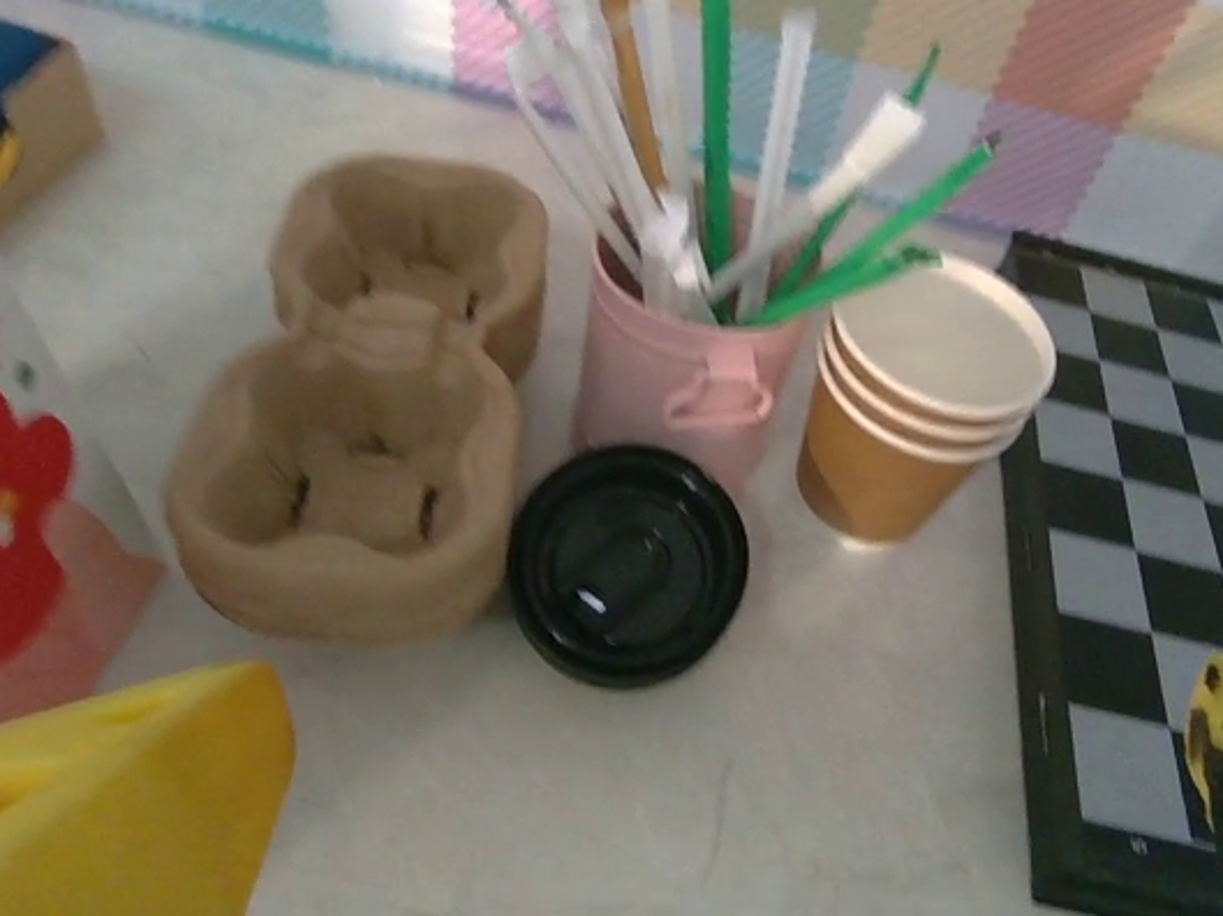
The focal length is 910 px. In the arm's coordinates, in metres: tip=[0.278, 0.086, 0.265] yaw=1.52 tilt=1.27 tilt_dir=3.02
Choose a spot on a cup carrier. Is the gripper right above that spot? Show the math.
Cup carrier: pixel (354, 477)
Going straight down, the gripper lands: below the picture
Offset right in the picture ≈ -0.101 m
Offset up in the picture ≈ 0.172 m
Picture right, in the arm's axes = (cos(yaw), sin(yaw)) = (cos(1.52), sin(1.52)) = (0.051, 0.999)
Picture up, in the arm's axes = (-sin(yaw), cos(yaw)) = (-0.999, 0.051)
Move = offset right · picture right + offset up · picture up = -0.101 · (0.051, 0.999) + 0.172 · (-0.999, 0.051) = (-0.177, -0.092) m
Target = tip + move = (0.278, 0.086) + (-0.177, -0.092) = (0.101, -0.006) m
Length of the move = √((-0.177)² + (-0.092)²) = 0.199 m
Lined up (within 0.02 m)? 0.199 ≥ 0.02, so no
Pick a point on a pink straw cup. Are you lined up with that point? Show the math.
Pink straw cup: pixel (666, 385)
Going straight down, the gripper lands: below the picture
Offset right in the picture ≈ 0.010 m
Offset up in the picture ≈ 0.204 m
Picture right, in the arm's axes = (cos(yaw), sin(yaw)) = (cos(1.52), sin(1.52)) = (0.051, 0.999)
Picture up, in the arm's axes = (-sin(yaw), cos(yaw)) = (-0.999, 0.051)
Move = offset right · picture right + offset up · picture up = 0.010 · (0.051, 0.999) + 0.204 · (-0.999, 0.051) = (-0.203, 0.020) m
Target = tip + move = (0.278, 0.086) + (-0.203, 0.020) = (0.075, 0.106) m
Length of the move = √((-0.203)² + 0.020²) = 0.204 m
Lined up (within 0.02 m)? 0.204 ≥ 0.02, so no
